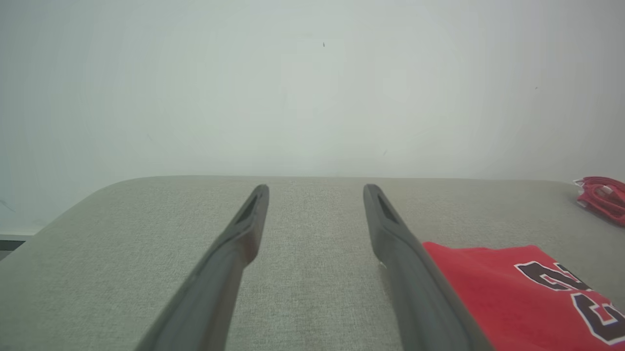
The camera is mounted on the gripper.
the folded garment at (517, 292)/point (425, 143) farther from lens:
point (425, 143)
point (209, 118) camera depth (cm):
57
point (272, 299) range from camera (cm):
22
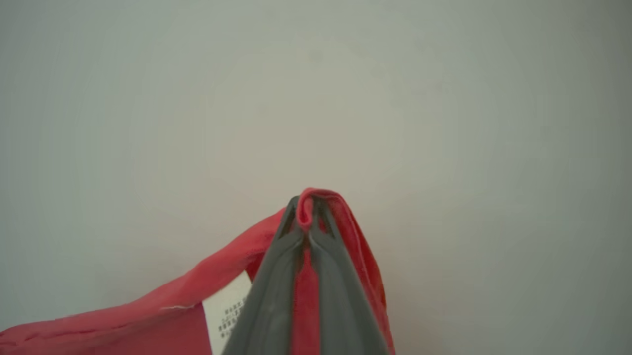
point (154, 126)/point (447, 181) farther from lens:
point (154, 126)
point (395, 252) camera depth (cm):
30
point (445, 82) range from camera (cm):
25
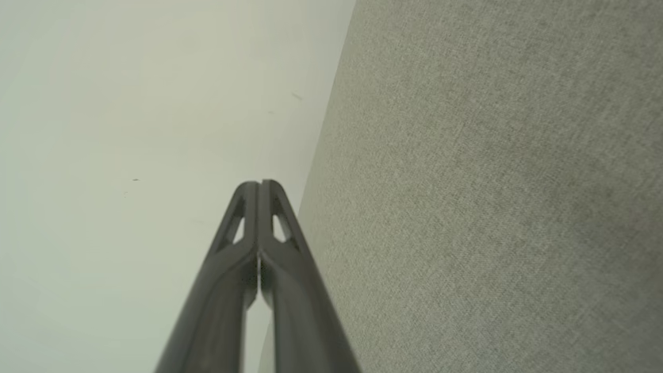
point (234, 108)/point (535, 143) farther from lens:
point (234, 108)
point (237, 159) camera depth (cm):
63
point (27, 49) range from camera (cm):
49
